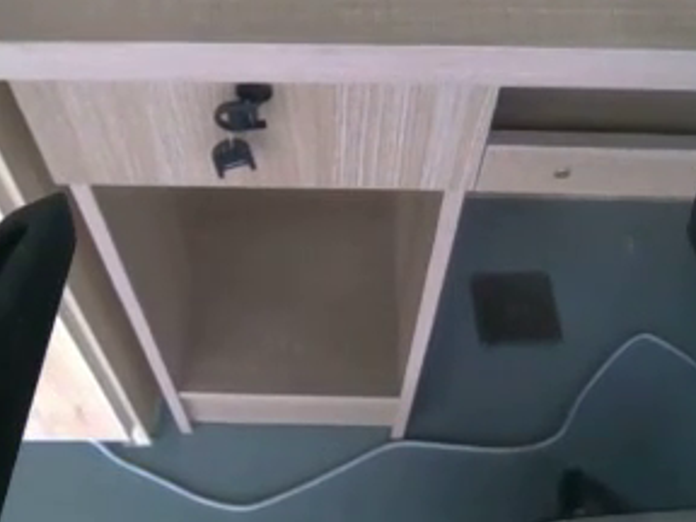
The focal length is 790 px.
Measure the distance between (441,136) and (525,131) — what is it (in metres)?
0.06

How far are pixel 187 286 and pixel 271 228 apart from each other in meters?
0.15

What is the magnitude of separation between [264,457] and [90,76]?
683mm

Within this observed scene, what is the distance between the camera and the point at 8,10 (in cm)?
42.6

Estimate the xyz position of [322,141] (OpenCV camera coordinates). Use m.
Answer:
(-0.017, -0.077, 0.517)

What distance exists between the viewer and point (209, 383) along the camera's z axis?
37.50 inches

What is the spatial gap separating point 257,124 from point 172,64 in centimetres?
6.5

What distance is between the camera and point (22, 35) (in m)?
0.42

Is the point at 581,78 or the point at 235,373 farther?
the point at 235,373

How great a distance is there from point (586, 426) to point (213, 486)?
0.49 meters

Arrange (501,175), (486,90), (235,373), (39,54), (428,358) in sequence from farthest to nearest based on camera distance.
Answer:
(428,358)
(235,373)
(501,175)
(486,90)
(39,54)

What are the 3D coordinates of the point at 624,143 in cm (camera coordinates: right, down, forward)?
(18.4, -7.8, 54.1)

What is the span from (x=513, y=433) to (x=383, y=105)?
68.1cm

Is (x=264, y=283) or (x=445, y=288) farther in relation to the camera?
(x=445, y=288)

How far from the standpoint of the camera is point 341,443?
103.5 cm

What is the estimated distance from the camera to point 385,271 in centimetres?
104.9

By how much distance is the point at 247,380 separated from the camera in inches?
37.64

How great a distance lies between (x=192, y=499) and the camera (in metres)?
0.98

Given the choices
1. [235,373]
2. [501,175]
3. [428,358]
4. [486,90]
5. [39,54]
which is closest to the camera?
[39,54]

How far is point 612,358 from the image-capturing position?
112.4 cm

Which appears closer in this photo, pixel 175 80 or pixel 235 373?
pixel 175 80

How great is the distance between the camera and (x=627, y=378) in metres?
1.11

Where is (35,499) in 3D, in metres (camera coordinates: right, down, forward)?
(-0.389, 0.297, 0.970)
